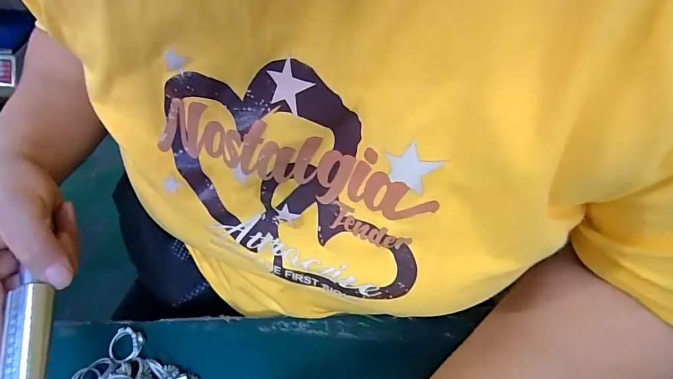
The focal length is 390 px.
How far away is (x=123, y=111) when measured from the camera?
0.202m

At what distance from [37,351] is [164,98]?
147 mm

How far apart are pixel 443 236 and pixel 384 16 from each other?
9.5cm

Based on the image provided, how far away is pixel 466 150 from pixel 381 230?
5.5cm

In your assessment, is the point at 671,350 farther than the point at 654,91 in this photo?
Yes

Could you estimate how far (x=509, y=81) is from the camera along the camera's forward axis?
12.6cm

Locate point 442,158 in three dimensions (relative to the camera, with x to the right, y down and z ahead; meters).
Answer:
(0.039, -0.012, 0.149)

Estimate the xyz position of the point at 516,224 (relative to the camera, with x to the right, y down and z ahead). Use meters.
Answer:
(0.069, 0.013, 0.159)

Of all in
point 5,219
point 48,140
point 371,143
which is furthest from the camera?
point 48,140

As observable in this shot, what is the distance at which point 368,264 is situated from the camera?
0.195 metres

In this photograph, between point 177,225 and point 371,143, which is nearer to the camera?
point 371,143

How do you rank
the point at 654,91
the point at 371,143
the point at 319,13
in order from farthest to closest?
the point at 371,143, the point at 319,13, the point at 654,91

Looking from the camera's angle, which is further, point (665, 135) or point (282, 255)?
point (282, 255)

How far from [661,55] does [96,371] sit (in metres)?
0.336

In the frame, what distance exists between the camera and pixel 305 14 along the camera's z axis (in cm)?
14.1

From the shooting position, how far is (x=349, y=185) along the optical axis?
0.183m

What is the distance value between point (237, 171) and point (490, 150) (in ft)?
0.385

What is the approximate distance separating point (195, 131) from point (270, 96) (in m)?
0.054

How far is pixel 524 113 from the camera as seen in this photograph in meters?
0.128

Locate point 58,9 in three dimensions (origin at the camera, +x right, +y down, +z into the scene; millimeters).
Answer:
(-144, -93, 182)

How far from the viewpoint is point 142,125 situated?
202mm

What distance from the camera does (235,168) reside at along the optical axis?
19.5 centimetres

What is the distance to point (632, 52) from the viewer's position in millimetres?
114
